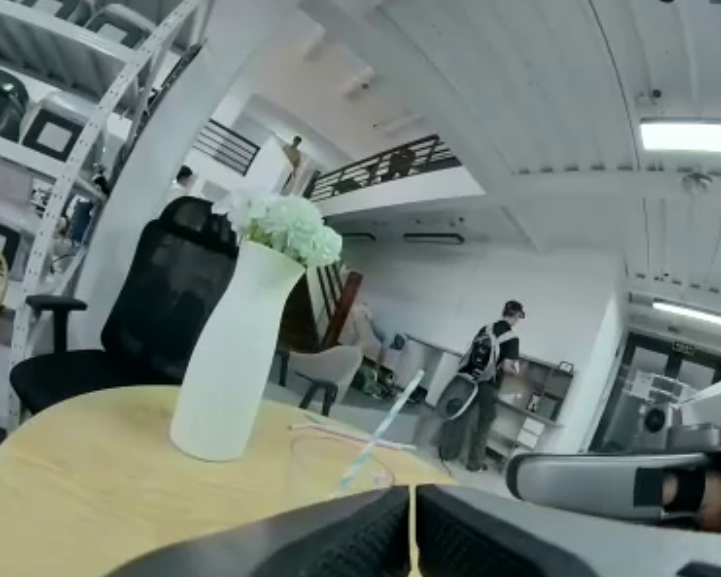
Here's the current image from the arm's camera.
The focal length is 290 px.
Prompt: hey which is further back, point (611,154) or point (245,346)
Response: point (611,154)

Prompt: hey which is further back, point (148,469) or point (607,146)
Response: point (607,146)

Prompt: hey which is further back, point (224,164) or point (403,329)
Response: point (224,164)

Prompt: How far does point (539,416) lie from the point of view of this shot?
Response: 2.52 metres

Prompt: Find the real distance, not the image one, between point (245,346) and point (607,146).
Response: 2.71 metres

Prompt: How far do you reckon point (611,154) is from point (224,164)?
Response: 6.39 metres

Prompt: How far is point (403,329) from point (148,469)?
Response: 4.47 metres

